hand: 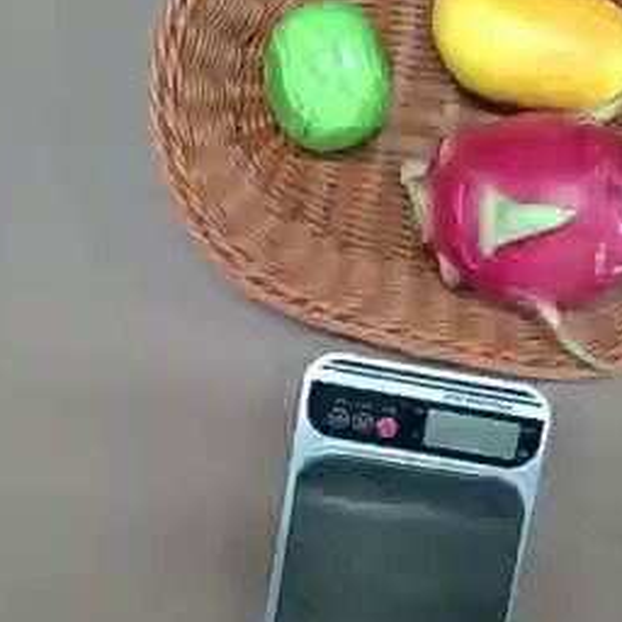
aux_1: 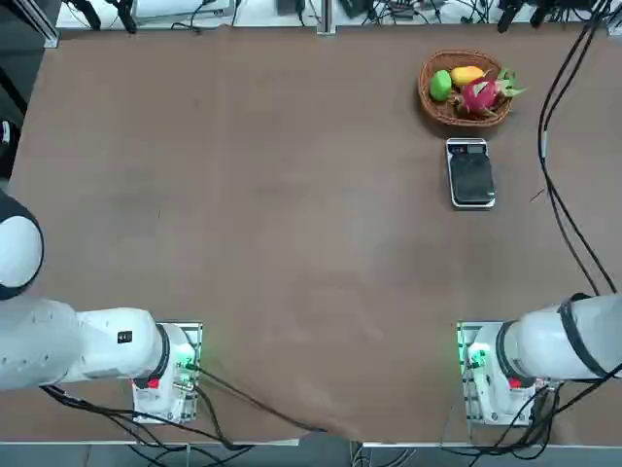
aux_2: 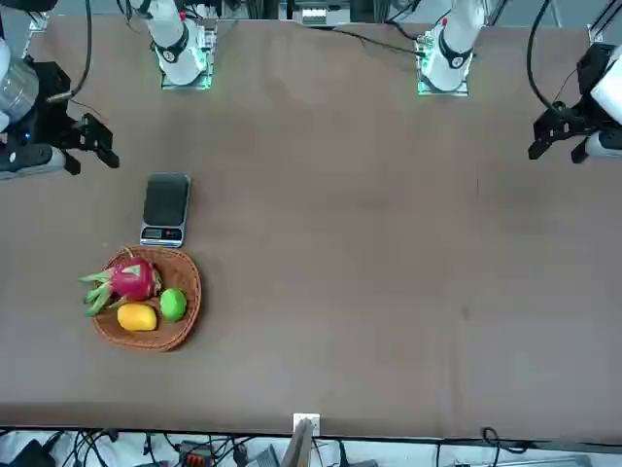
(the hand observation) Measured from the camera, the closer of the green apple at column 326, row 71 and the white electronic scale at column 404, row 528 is the green apple.
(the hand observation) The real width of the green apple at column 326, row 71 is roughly 66 millimetres.
